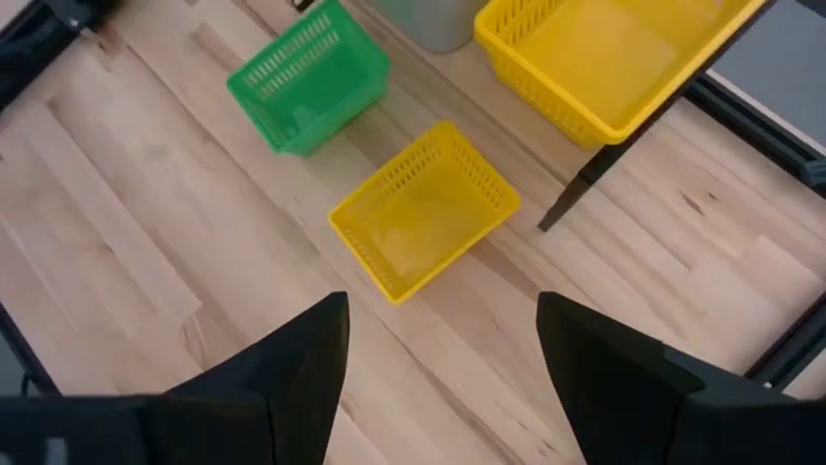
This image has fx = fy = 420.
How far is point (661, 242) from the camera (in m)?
0.42
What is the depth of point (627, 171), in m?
0.43
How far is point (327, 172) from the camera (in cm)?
48.1
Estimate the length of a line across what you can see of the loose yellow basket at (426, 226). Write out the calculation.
Physical span ≈ 15.5 cm
Edges: (359, 261), (486, 159)
Span in pixels = √((486 - 359)² + (261 - 159)²) = 163 px
